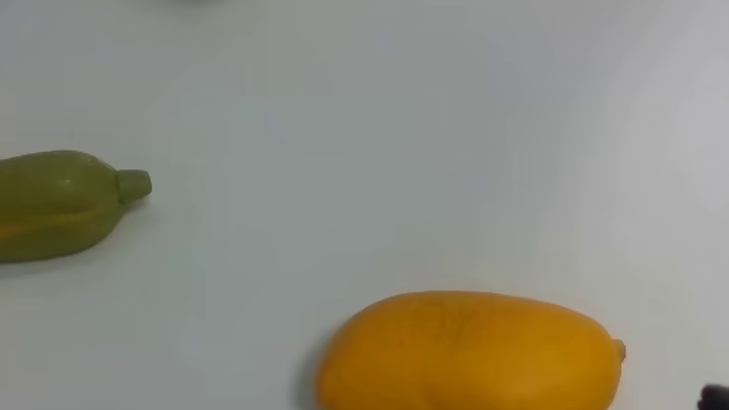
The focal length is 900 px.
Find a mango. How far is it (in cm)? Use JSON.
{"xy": [467, 370], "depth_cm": 33.7}
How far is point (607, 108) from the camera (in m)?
0.485
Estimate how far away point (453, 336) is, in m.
0.346
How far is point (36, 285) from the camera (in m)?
0.445
